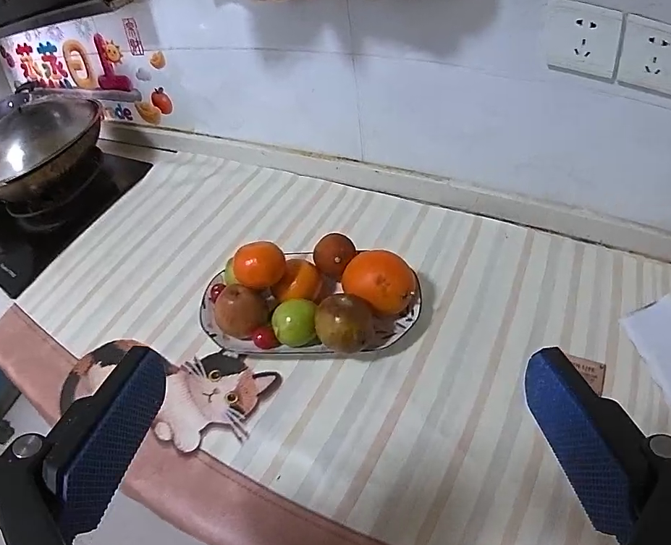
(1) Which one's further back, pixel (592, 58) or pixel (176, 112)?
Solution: Pixel (176, 112)
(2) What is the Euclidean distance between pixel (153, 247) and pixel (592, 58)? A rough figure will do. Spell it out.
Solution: Six hundred ninety-seven millimetres
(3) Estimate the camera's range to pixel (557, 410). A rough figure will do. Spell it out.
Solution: Ninety-eight millimetres
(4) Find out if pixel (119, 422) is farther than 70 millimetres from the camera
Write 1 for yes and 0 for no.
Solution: 1
